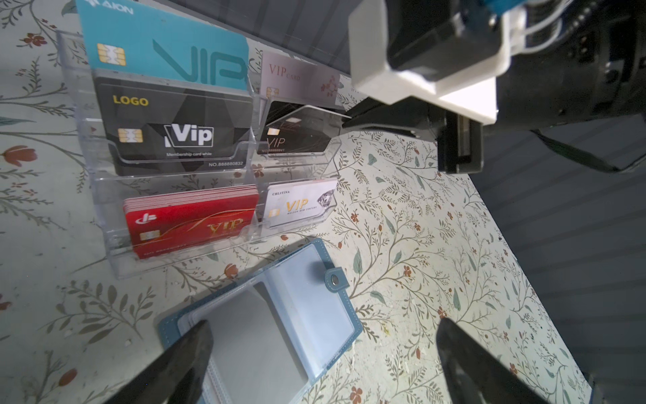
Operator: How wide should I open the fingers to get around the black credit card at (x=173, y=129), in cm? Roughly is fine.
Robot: Around 6 centimetres
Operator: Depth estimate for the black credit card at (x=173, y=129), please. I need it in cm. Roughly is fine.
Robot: Around 15 centimetres
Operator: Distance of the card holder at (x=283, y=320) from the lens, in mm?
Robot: Around 196 millimetres
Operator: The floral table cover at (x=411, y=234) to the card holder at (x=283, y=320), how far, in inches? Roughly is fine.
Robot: Around 10 inches
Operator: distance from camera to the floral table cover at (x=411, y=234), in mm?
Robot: Around 370 millimetres
